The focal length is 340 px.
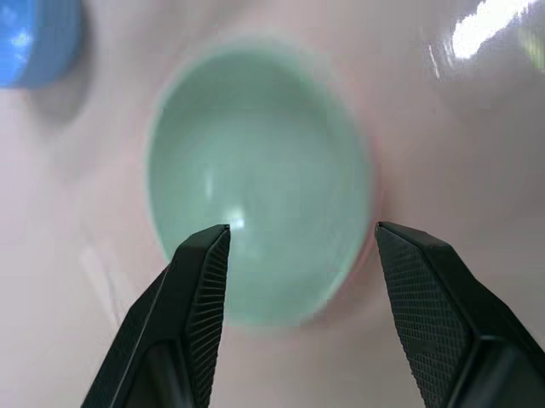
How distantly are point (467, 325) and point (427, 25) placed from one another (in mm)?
165

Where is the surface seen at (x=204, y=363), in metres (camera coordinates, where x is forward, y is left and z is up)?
(0.069, 0.014, -0.033)

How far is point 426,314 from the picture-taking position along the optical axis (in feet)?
0.235

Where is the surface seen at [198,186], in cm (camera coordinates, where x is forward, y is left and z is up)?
(23.6, 5.2, 1.3)

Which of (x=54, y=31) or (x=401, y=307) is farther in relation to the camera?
(x=54, y=31)

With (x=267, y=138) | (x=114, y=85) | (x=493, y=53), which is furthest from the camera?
(x=114, y=85)

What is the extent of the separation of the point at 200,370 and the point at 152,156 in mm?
173

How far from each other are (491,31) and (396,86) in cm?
4.7

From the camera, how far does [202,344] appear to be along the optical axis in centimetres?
6.8

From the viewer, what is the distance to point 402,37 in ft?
0.576

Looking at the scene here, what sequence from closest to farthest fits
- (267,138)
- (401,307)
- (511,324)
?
1. (511,324)
2. (401,307)
3. (267,138)

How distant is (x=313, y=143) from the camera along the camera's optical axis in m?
0.199

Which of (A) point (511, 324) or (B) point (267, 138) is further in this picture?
(B) point (267, 138)

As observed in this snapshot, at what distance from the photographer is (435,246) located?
3.05 inches

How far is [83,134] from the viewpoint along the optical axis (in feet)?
1.078

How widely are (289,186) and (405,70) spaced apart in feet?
0.303

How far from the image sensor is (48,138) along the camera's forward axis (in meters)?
0.364

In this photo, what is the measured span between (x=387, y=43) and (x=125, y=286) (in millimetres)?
307

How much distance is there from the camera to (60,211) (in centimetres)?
37.4

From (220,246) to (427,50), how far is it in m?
0.154

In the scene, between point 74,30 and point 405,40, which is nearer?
point 405,40

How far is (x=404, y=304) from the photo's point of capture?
8.4cm

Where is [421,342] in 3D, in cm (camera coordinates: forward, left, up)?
(7.4, -3.3, -3.0)
